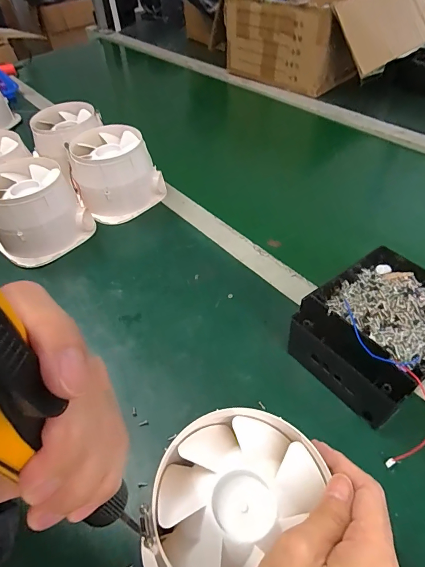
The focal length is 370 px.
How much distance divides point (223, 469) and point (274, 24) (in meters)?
0.923

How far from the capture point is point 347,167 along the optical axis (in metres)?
0.809

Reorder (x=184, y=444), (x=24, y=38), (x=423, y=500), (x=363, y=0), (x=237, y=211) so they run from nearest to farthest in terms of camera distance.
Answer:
(x=184, y=444), (x=423, y=500), (x=363, y=0), (x=237, y=211), (x=24, y=38)

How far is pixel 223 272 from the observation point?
0.491m

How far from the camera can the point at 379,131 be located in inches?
28.60

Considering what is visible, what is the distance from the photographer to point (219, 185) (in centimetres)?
115.7

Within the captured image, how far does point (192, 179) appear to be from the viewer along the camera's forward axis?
1220 mm

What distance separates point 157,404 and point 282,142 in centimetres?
77.8

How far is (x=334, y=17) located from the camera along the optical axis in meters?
0.722

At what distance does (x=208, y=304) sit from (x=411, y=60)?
726 mm

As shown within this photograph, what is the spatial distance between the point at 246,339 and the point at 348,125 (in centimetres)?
58.9

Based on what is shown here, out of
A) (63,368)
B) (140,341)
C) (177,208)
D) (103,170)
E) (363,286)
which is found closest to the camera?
(63,368)

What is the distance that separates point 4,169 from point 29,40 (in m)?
1.536

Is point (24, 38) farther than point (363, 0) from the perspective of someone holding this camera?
Yes

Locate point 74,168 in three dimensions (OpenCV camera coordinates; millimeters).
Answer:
(-210, -173, 552)

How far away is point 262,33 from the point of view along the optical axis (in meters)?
0.869

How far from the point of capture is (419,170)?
0.683 meters

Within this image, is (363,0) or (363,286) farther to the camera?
(363,0)

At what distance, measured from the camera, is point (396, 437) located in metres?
0.334

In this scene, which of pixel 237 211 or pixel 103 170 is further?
pixel 237 211

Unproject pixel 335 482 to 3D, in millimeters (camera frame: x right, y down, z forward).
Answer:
(73, 118, 218)

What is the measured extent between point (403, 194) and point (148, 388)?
1.991 ft

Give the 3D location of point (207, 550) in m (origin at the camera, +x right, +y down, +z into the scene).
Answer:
(-0.004, 0.161, 0.219)
